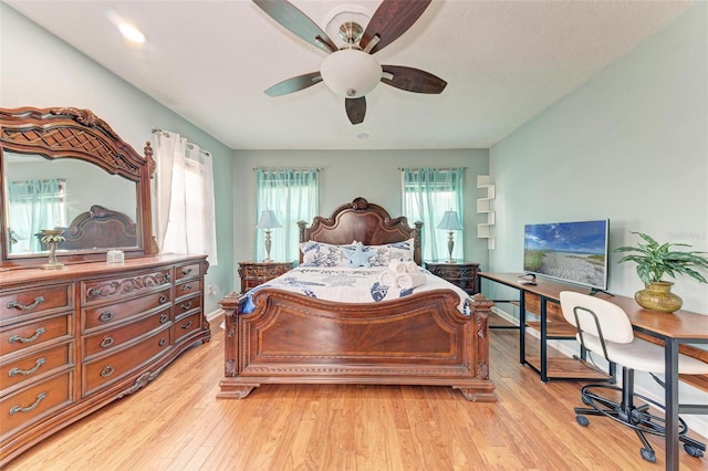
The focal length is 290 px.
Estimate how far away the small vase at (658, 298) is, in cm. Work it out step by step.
Opposite edges: (634, 295), (682, 302)
Actual span ~ 29.6 cm
Span in the image = sqrt((682 - 634)**2 + (302 - 295)**2) = 49 px
Distance from the camera = focal length * actual span / span in the image = 290 * 29.6 / 49 = 175.2 cm
